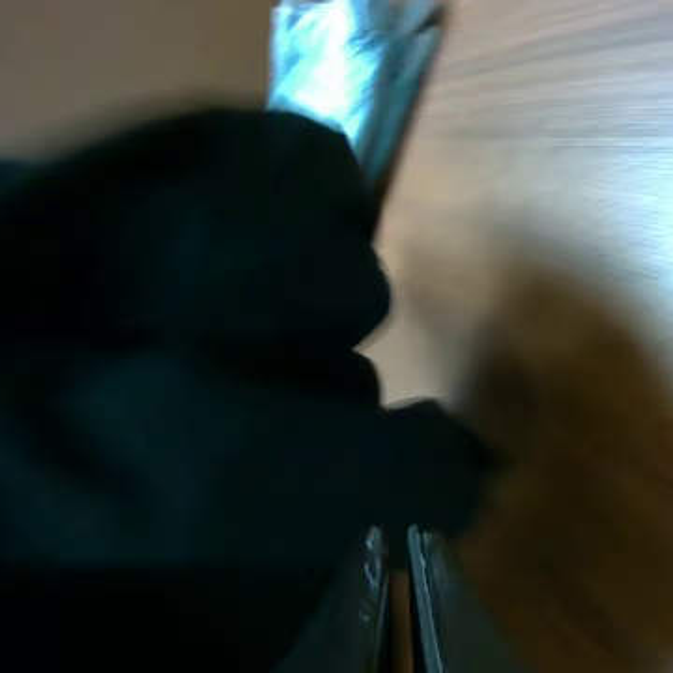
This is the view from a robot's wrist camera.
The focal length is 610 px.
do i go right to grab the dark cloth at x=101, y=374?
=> No.
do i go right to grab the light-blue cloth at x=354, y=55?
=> No.
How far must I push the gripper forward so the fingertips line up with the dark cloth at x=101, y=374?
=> Around 7.6 cm.
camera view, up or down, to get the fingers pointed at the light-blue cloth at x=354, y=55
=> Up.
